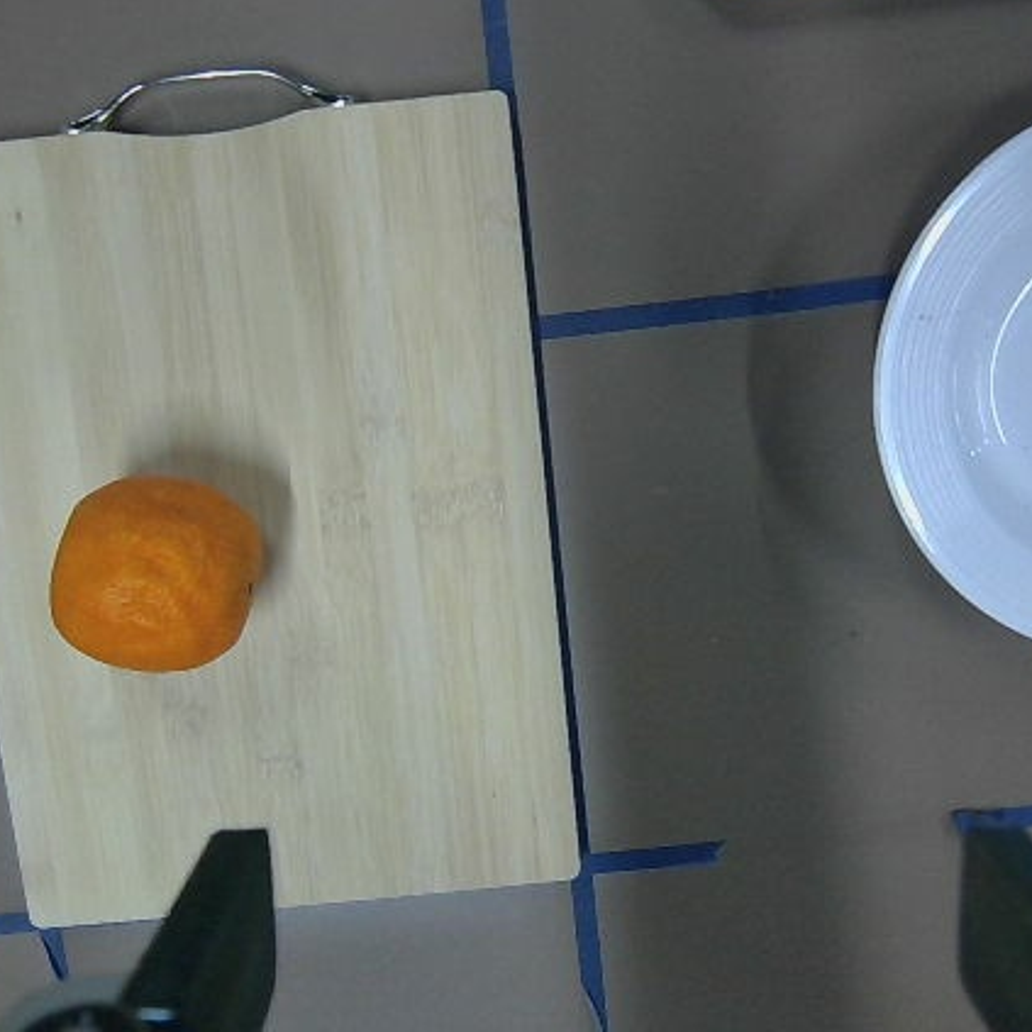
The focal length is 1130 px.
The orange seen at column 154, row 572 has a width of 7.1 cm.
